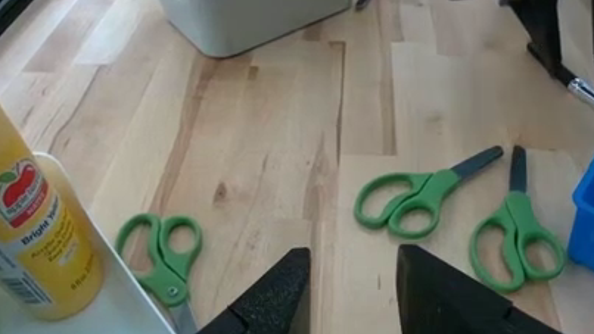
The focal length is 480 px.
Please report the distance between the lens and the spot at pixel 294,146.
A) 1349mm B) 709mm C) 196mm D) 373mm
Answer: D
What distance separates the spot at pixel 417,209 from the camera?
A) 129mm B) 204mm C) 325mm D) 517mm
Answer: C
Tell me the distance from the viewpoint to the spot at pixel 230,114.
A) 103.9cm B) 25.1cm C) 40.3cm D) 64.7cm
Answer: C
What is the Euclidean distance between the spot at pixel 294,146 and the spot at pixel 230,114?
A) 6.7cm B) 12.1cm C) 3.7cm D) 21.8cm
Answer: A
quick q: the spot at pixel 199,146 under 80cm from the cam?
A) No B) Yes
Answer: B
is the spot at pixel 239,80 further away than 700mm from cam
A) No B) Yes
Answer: A
